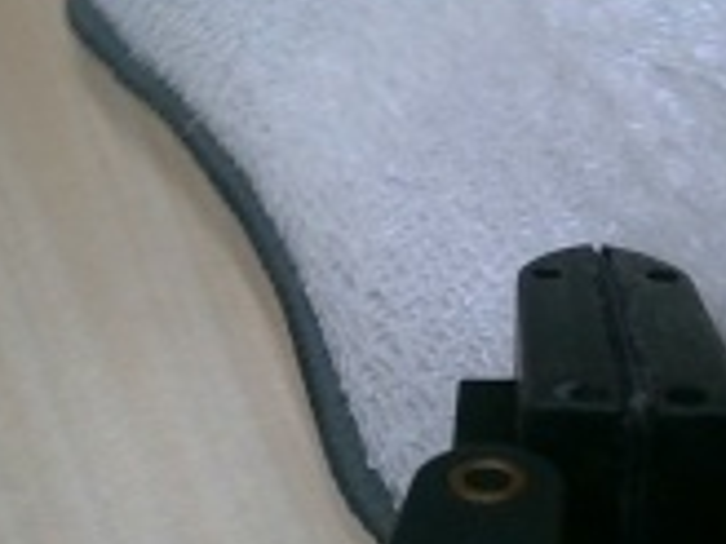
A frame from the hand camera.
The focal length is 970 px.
For this image, determine the depth of the spot at x=90, y=134.
1: 172 millimetres
2: 80 millimetres
3: 793 millimetres
4: 369 millimetres
1

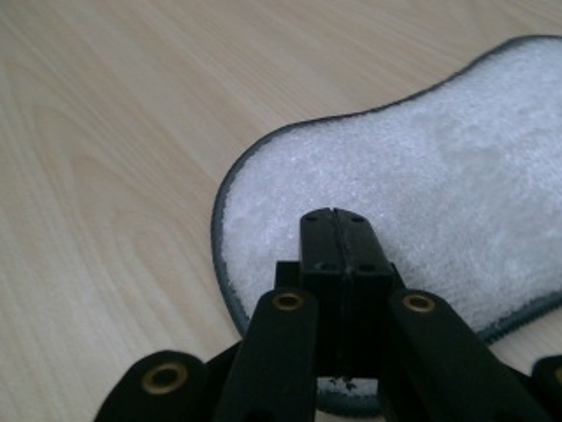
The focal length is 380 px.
For this image, determine the depth of the spot at x=348, y=194.
1: 141 millimetres
2: 296 millimetres
1

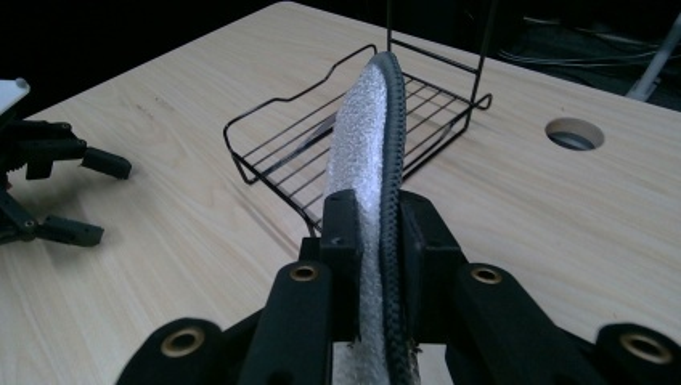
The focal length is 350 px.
For this image, determine the depth of the spot at x=164, y=310.
1: 257 millimetres
2: 506 millimetres
3: 996 millimetres
1

